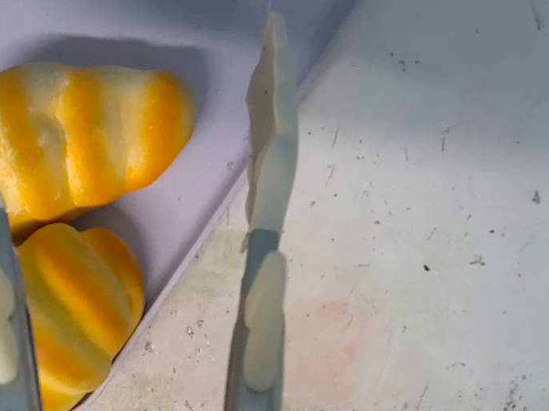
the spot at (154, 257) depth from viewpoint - 0.237 meters
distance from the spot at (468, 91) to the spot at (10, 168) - 0.187 meters
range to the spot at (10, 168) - 0.196 meters
